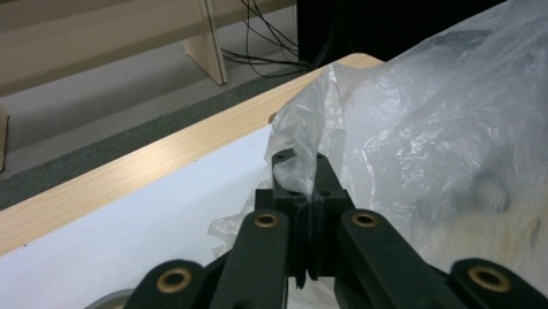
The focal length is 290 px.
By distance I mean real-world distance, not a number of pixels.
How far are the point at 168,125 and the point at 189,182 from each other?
130.1 cm

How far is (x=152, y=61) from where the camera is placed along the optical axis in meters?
2.102

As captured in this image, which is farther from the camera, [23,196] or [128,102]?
[128,102]

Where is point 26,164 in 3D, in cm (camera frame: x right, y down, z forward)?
(-120.9, 4.9, 141.1)

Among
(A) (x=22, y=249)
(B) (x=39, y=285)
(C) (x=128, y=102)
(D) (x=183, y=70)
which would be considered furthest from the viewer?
(D) (x=183, y=70)

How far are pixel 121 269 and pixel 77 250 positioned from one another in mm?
61

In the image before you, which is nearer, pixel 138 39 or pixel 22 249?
pixel 22 249

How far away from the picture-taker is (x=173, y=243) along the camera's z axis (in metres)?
0.296

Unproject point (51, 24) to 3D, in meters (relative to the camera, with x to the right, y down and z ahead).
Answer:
(-0.887, -0.519, 1.153)

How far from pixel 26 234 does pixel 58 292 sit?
4.54 inches

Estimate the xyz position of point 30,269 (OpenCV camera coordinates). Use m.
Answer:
(-0.243, 0.115, 0.289)

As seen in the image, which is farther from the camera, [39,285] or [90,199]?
[90,199]

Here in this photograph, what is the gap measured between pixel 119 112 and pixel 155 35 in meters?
0.537

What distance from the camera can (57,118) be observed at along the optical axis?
166.8cm

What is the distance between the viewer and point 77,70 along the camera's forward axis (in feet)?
4.264

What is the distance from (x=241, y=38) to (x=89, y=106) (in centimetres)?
113.0

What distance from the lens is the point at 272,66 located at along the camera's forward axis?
191.1 centimetres

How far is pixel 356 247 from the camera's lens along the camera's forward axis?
2.46 inches

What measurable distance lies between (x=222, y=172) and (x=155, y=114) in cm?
142.9

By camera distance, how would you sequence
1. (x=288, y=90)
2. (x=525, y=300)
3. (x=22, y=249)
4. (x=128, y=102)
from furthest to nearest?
(x=128, y=102), (x=288, y=90), (x=22, y=249), (x=525, y=300)

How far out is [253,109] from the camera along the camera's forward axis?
483 millimetres

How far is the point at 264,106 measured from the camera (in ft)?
1.592

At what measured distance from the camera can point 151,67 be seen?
6.685ft
